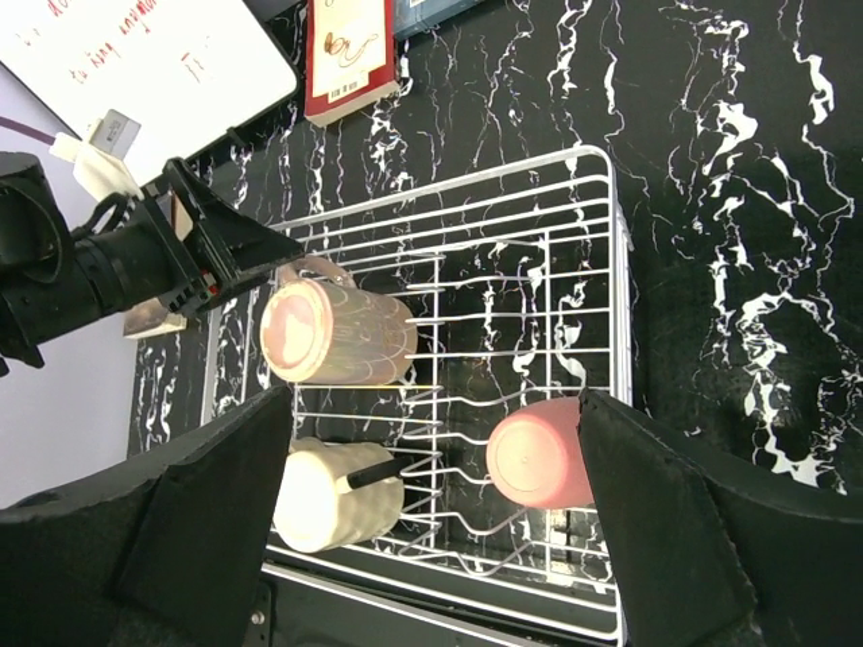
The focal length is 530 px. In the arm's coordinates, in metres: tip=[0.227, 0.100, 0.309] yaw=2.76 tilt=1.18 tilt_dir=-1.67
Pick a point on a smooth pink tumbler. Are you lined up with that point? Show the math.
Smooth pink tumbler: pixel (534, 461)
Going straight down, the gripper lands at: (663, 424)
Gap right in the picture ≈ -0.045 m
Gap up in the picture ≈ -0.022 m
Picture right, in the arm's axes = (cos(yaw), sin(yaw)) = (cos(2.76), sin(2.76)) = (-0.928, 0.372)
Picture up, in the arm's axes = (-sin(yaw), cos(yaw)) = (-0.372, -0.928)
Move = gap right * picture right + gap up * picture up = -0.045 * (-0.928, 0.372) + (-0.022) * (-0.372, -0.928) = (0.050, 0.004) m
Goal = tip + move = (0.227, 0.100) + (0.050, 0.004) = (0.277, 0.104) m
Distance to move = sqrt(0.050^2 + 0.004^2) = 0.050 m
Lined up (within 0.02 m)? 0.050 >= 0.02, so no
